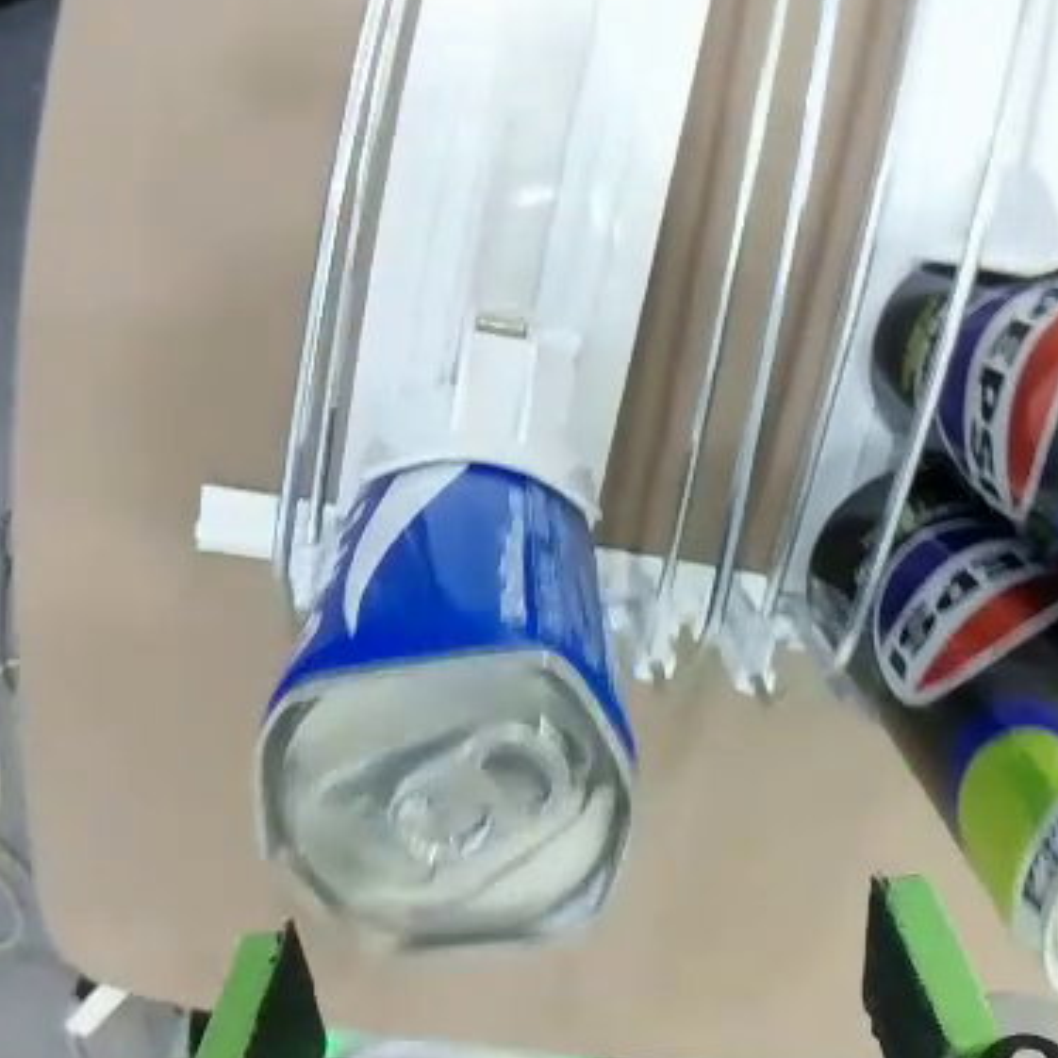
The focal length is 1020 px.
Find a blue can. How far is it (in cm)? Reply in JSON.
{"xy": [451, 705], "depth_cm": 12.5}
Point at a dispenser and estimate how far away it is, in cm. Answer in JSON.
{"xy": [541, 193], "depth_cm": 22.4}
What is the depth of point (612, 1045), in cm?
34.6
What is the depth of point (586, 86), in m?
0.21
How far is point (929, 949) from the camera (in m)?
0.12
